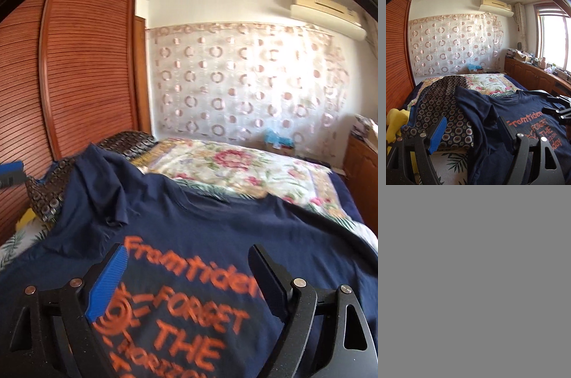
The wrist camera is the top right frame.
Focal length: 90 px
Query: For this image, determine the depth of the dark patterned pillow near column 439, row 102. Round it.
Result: Its depth is about 0.24 meters.
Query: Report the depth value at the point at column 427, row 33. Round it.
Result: Somewhere near 1.33 meters.
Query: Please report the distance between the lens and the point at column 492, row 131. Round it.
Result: About 0.22 meters.
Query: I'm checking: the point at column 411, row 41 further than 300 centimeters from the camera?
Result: no
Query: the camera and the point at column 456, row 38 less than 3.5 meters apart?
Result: yes
